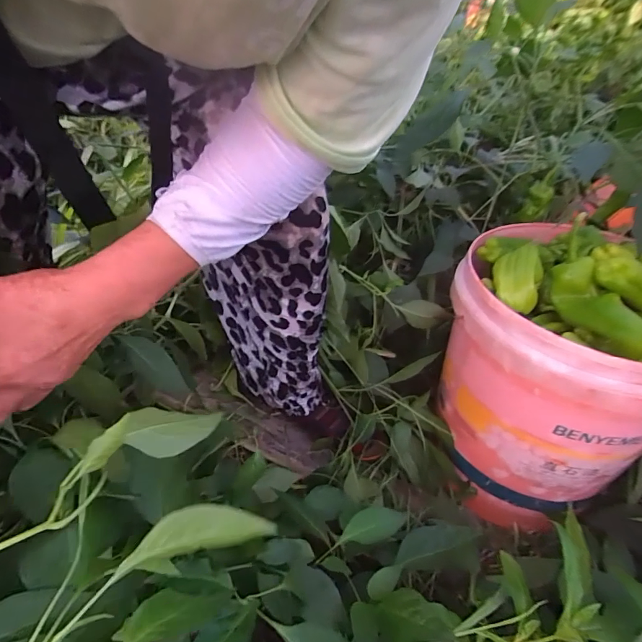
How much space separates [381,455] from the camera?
0.629m

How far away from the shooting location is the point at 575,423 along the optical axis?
426 millimetres

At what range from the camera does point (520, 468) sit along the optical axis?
0.515m

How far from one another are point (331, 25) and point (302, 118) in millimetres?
68

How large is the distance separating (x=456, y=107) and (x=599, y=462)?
1.550 feet

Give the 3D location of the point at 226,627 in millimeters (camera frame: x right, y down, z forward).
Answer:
(-73, 237, 313)

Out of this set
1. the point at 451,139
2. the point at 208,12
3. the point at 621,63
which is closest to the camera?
the point at 208,12

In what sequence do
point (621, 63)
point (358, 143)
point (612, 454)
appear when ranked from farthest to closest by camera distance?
point (621, 63)
point (612, 454)
point (358, 143)

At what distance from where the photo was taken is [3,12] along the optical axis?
277 mm

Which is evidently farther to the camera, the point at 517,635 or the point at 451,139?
the point at 451,139

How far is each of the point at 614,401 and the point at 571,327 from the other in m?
0.089

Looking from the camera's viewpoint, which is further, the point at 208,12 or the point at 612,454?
the point at 612,454

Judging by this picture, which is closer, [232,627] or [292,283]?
[232,627]

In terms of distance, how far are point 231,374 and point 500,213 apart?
588 millimetres

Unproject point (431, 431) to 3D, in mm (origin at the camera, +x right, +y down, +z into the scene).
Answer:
(167, 167, 611)

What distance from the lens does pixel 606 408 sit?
391 mm

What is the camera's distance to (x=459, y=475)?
1.975 ft

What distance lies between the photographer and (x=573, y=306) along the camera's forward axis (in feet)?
1.439

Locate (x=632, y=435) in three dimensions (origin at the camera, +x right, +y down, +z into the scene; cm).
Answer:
(32.8, 12.1, 42.6)

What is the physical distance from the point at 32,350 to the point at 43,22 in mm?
242

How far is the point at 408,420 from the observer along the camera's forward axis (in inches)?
23.83

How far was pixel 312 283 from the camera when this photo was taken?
49.2 centimetres

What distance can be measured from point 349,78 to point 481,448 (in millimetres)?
477
